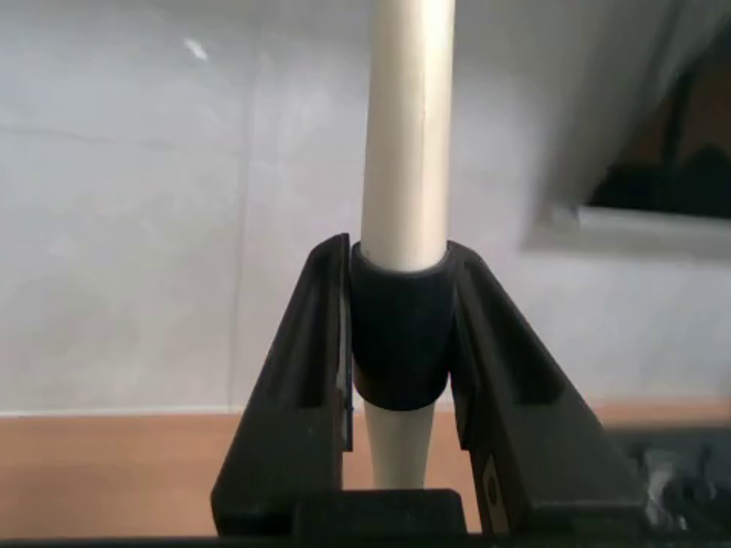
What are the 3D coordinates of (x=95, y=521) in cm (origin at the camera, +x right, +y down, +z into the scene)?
(-30.5, 27.9, 54.2)

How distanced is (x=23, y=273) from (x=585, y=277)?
726 millimetres

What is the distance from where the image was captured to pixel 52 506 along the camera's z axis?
1.789 ft

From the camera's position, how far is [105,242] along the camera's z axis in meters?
0.553

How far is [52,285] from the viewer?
57.7 centimetres

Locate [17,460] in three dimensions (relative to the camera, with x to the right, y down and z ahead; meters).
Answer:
(-0.427, 0.229, 0.587)

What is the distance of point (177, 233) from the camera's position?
564 mm

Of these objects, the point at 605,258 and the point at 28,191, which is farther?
the point at 605,258

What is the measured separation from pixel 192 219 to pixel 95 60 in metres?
0.183

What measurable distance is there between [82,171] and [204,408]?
1.292 feet

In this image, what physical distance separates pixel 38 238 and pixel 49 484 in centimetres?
29.3

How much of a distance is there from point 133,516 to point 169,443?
0.350 feet

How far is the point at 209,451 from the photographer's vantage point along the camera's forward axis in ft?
2.126

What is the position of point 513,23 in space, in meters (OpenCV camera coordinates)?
(0.155, -0.262, 0.517)

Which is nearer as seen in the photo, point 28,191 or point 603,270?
point 28,191

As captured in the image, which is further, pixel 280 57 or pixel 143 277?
pixel 143 277

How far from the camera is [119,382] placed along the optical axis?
0.671m

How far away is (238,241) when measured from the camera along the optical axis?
57.8 centimetres

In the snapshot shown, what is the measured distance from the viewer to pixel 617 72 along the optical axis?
1.909 ft

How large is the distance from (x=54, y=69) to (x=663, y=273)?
2.603ft

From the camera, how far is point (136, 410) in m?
0.703
